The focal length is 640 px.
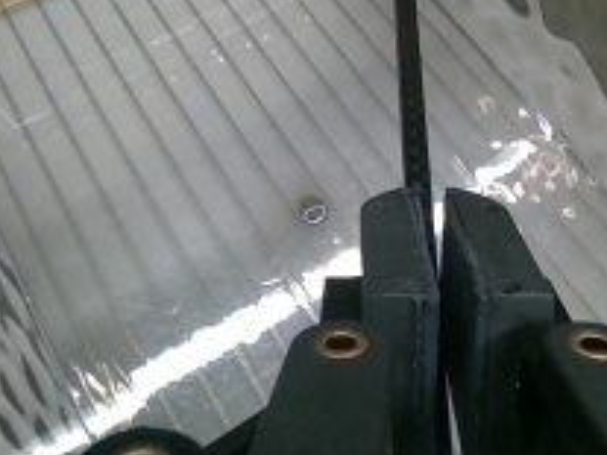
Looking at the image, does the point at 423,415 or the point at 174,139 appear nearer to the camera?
the point at 423,415

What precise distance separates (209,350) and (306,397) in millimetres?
106

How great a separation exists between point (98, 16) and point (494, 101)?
0.13m

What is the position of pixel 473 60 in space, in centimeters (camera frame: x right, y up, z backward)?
(5.3, 5.2, -19.3)

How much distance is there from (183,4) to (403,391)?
16.7 centimetres

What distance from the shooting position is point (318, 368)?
0.07 metres

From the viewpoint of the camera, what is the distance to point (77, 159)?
0.19m

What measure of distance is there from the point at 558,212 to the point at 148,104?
0.12 metres

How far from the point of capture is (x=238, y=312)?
16.8 centimetres

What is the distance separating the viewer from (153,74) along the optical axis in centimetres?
19.8

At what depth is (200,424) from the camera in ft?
0.52

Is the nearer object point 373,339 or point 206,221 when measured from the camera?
point 373,339

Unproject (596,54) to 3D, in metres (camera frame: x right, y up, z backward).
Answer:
(0.074, 0.043, -0.151)

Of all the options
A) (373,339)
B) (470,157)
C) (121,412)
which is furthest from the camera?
(470,157)

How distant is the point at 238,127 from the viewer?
0.620 ft

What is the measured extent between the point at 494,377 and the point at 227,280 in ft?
0.34

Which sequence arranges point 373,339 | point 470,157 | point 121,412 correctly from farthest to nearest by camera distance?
point 470,157, point 121,412, point 373,339

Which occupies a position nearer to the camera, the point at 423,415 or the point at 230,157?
the point at 423,415

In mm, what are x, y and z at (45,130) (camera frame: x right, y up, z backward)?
(-74, 28, -192)

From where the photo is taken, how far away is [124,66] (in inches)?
7.86

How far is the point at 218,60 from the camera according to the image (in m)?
0.20

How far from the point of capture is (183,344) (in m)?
0.17
